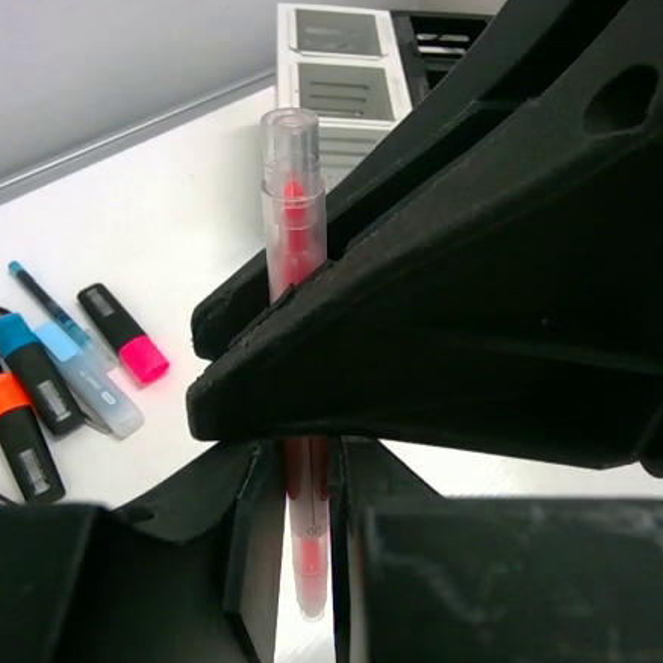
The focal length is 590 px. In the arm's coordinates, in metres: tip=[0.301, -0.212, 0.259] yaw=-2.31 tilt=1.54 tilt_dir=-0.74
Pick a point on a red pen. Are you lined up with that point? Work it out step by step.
Red pen: pixel (294, 194)
Where the gripper would land if lowered vertically: (307, 403)
Offset right in the image ≈ -0.006 m
Offset up in the image ≈ -0.004 m
Image right, in the arm's axes = (cos(yaw), sin(yaw)) = (cos(-2.31), sin(-2.31)) = (-0.674, -0.739)
Image up, in the arm's axes = (-sin(yaw), cos(yaw)) = (0.739, -0.674)
Move = offset right × image right + offset up × image up = -0.006 × (-0.674, -0.739) + (-0.004) × (0.739, -0.674) = (0.001, 0.007) m
New position = tip + move = (0.301, -0.212) + (0.001, 0.007) = (0.302, -0.205) m
Distance to move = √(0.001² + 0.007²) = 0.007 m
Lined up (within 0.02 m)? 0.007 < 0.02, so yes
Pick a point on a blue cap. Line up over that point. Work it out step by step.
Blue cap: pixel (9, 332)
Where the gripper would land if lowered vertically: (307, 403)
Offset right in the image ≈ -0.216 m
Offset up in the image ≈ 0.190 m
Image right, in the arm's axes = (cos(yaw), sin(yaw)) = (cos(-2.31), sin(-2.31)) = (-0.674, -0.739)
Image up, in the arm's axes = (-sin(yaw), cos(yaw)) = (0.739, -0.674)
Move = offset right × image right + offset up × image up = -0.216 × (-0.674, -0.739) + 0.190 × (0.739, -0.674) = (0.286, 0.032) m
New position = tip + move = (0.301, -0.212) + (0.286, 0.032) = (0.587, -0.180) m
Distance to move = √(0.286² + 0.032²) = 0.288 m
Already lined up (within 0.02 m)? 0.288 ≥ 0.02, so no
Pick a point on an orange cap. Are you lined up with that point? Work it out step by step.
Orange cap: pixel (2, 392)
Where the gripper would land if lowered vertically: (307, 403)
Offset right in the image ≈ -0.209 m
Offset up in the image ≈ 0.145 m
Image right, in the arm's axes = (cos(yaw), sin(yaw)) = (cos(-2.31), sin(-2.31)) = (-0.674, -0.739)
Image up, in the arm's axes = (-sin(yaw), cos(yaw)) = (0.739, -0.674)
Move = offset right × image right + offset up × image up = -0.209 × (-0.674, -0.739) + 0.145 × (0.739, -0.674) = (0.248, 0.057) m
New position = tip + move = (0.301, -0.212) + (0.248, 0.057) = (0.549, -0.155) m
Distance to move = √(0.248² + 0.057²) = 0.254 m
Lined up (within 0.02 m)? 0.254 ≥ 0.02, so no
